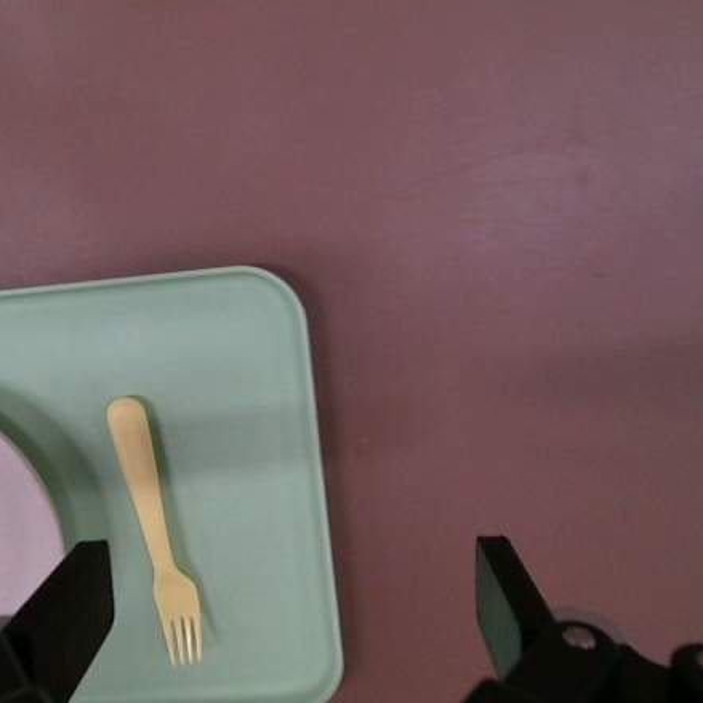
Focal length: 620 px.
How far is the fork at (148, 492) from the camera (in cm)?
37.4
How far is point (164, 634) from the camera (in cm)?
36.3
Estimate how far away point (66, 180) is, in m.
0.33
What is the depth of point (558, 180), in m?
0.33
